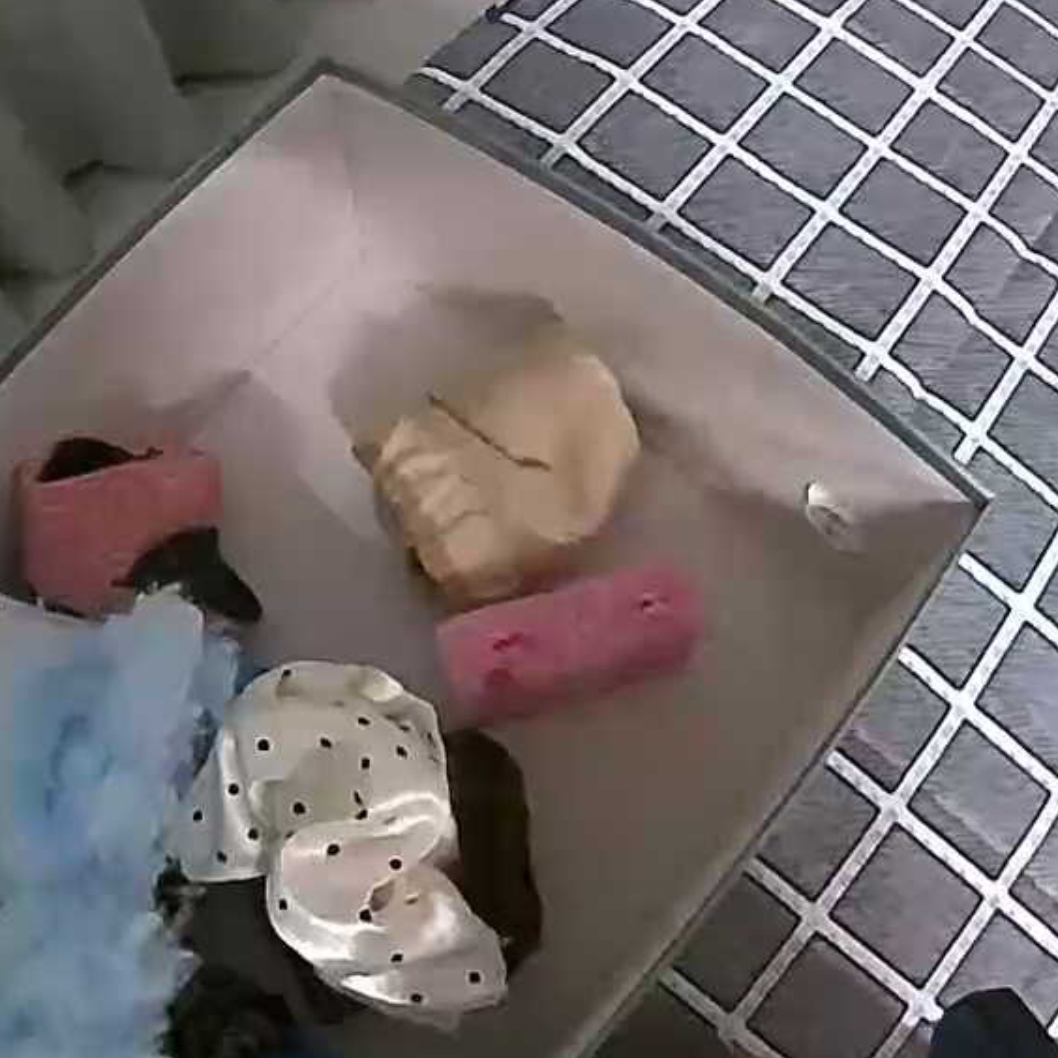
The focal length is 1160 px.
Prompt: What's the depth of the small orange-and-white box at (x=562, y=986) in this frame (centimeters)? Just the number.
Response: no small orange-and-white box in view

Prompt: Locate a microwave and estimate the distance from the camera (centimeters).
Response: not in frame

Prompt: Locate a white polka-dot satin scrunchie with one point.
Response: (x=342, y=826)

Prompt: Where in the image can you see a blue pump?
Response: not found

